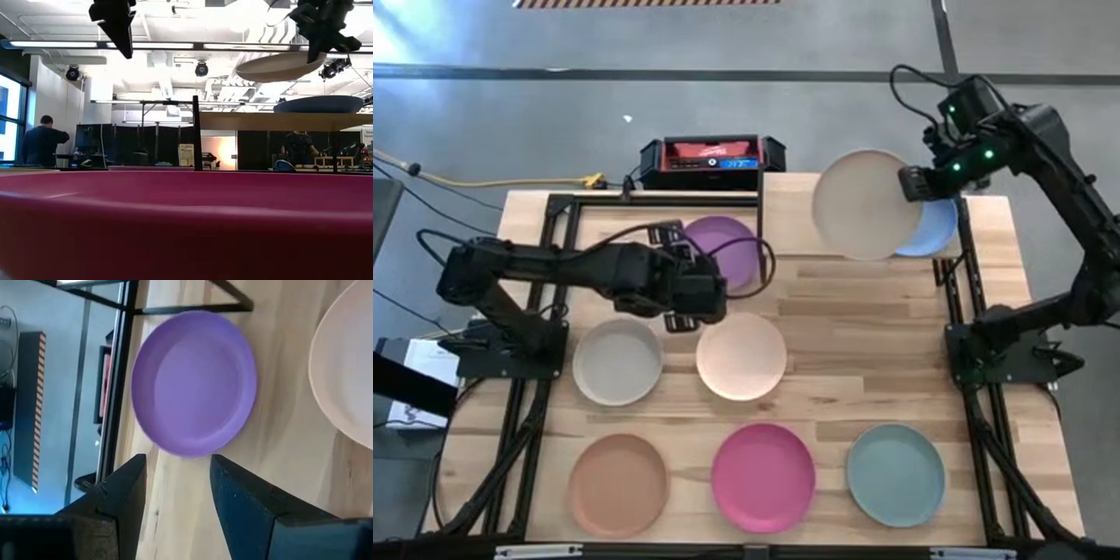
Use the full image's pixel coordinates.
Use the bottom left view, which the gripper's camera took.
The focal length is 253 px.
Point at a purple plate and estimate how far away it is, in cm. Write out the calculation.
Pixel: (195, 381)
Opposite edges: (193, 311), (193, 457)
Size in the image = 457 - 311 = 146 px
True size ≈ 19.4 cm
Depth = focal length * true size / size in the image = 253 * 19.4 / 146 = 33.6 cm
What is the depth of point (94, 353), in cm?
182.9
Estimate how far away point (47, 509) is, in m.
2.304
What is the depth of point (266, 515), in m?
0.062
